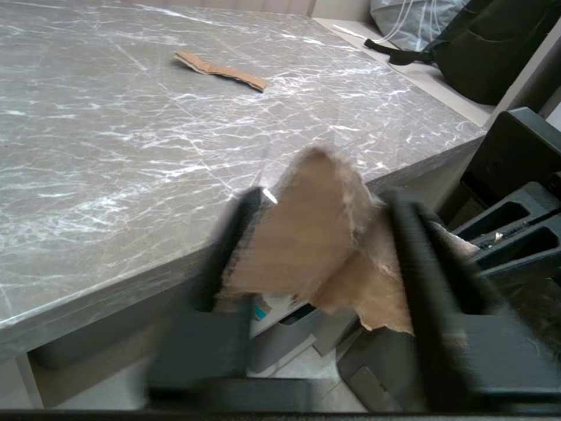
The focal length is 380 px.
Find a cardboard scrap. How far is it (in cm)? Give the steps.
Position in the image: (203, 68)
Edge pixels: (175, 56), (264, 87)
Size in the image = √((264 − 175)² + (87 − 56)²) = 94 px
True size ≈ 13.7 cm
Distance = focal length × true size / size in the image = 380 × 13.7 / 94 = 55.4 cm
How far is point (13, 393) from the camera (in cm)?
32.3
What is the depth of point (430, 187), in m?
0.78
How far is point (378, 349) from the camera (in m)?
1.08
